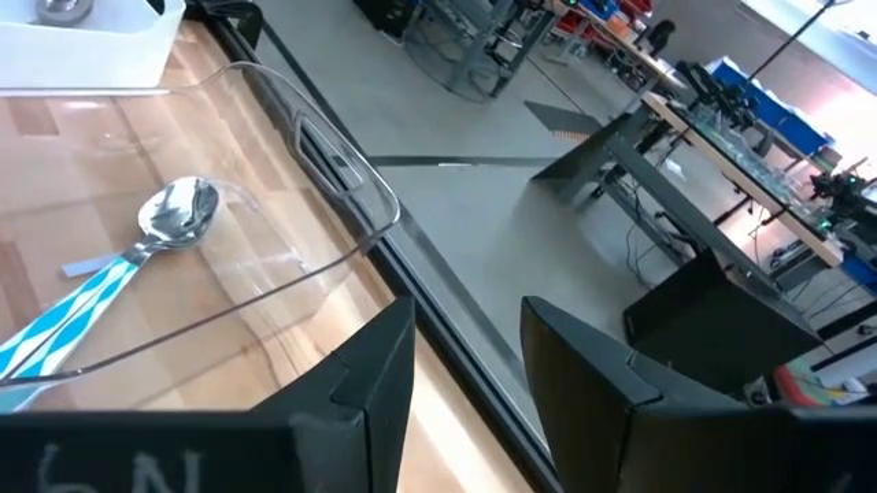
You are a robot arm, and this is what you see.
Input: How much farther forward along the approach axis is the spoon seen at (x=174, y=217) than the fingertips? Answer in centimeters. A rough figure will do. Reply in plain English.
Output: Depth-wise, along the approach, the spoon seen at (x=174, y=217) lies in front of the fingers by 19 centimeters.
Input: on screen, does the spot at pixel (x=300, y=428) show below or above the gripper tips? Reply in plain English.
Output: The spot at pixel (x=300, y=428) appears below the gripper tips in the shot.
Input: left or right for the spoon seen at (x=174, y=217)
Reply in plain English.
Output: Horizontally, the spoon seen at (x=174, y=217) is offset from the gripper to the left.
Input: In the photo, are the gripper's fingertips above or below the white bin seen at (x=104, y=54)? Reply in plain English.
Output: The gripper's fingertips appear below the white bin seen at (x=104, y=54) in the photo.
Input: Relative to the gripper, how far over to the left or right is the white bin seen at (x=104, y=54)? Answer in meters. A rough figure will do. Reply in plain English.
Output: The left/right displacement of the white bin seen at (x=104, y=54) relative to the tool tip is 0.28 meters left.
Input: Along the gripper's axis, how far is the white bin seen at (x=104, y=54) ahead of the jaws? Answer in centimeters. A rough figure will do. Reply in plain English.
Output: Along the tool axis, the white bin seen at (x=104, y=54) sits beyond the tool tip by 29 centimeters.
